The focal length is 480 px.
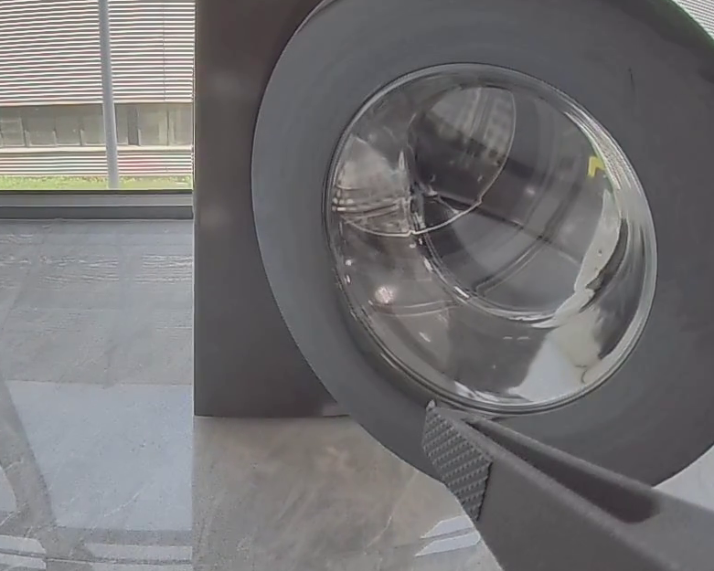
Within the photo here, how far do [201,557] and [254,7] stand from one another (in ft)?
2.196

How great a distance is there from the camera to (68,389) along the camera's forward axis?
0.726 m

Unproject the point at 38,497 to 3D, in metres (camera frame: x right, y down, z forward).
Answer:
(-0.421, 0.330, 0.566)

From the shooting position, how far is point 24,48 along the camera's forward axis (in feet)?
2.950

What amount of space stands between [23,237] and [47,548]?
858 millimetres

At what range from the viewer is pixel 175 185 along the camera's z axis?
1.267 metres

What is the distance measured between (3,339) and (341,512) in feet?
2.269

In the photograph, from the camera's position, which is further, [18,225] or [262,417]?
[18,225]

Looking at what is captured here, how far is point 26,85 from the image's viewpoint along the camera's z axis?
0.956m

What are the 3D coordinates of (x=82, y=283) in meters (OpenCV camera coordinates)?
(-0.606, 0.016, 0.957)

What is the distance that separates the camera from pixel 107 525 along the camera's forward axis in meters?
0.574

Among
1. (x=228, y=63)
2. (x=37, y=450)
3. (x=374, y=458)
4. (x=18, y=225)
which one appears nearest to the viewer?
(x=228, y=63)

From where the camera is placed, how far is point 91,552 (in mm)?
538

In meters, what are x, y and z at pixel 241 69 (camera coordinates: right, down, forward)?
(-0.108, -0.217, 0.439)

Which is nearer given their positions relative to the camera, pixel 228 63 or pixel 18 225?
pixel 228 63

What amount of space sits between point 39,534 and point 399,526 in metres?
0.495

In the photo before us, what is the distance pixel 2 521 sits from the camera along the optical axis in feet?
1.702

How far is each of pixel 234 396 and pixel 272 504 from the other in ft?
0.558

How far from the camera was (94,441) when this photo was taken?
2.196 feet

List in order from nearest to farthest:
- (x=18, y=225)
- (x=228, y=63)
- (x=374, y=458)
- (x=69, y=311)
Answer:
(x=228, y=63), (x=374, y=458), (x=69, y=311), (x=18, y=225)

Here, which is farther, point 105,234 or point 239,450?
point 105,234

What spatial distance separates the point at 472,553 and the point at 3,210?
1.336 m

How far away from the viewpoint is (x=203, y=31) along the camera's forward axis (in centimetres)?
40.5
